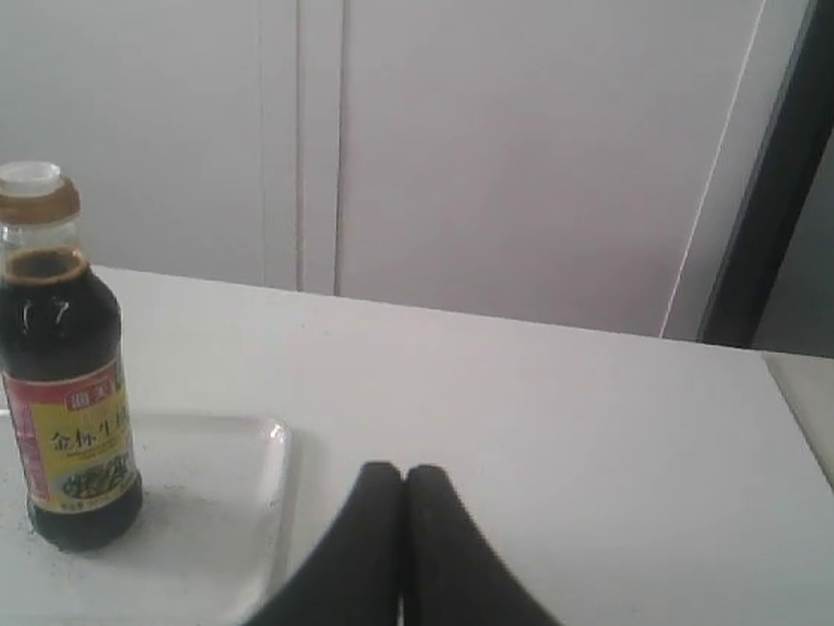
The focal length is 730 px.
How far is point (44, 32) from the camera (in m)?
1.12
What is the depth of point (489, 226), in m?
1.15
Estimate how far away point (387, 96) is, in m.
1.07
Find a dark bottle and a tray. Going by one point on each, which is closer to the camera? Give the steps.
Dark bottle: pixel (54, 326), depth ~ 38.1 cm
Tray: pixel (190, 571), depth ~ 45.2 cm
Depths: 38.1 < 45.2
Closer: dark bottle
